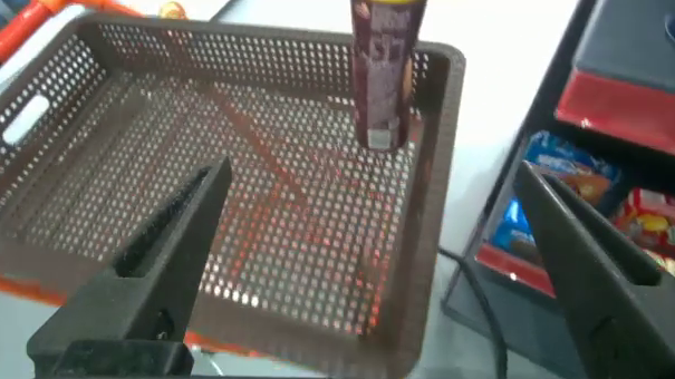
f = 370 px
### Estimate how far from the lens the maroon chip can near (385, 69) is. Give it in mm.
315 mm

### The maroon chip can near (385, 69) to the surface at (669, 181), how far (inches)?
22.8 in

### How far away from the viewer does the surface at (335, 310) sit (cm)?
34.7 cm

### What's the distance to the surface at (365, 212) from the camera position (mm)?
401 mm

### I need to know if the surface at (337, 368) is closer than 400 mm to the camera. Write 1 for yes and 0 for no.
1

